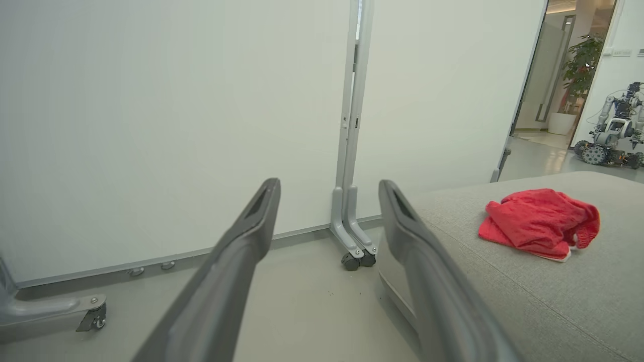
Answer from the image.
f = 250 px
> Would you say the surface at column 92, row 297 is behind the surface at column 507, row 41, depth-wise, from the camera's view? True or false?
false
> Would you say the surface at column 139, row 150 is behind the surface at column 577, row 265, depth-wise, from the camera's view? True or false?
true
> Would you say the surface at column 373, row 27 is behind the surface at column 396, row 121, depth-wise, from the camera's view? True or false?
false
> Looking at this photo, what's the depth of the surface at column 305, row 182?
It's 86.6 cm away.
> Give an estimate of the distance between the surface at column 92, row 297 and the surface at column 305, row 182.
Approximately 65.1 cm.
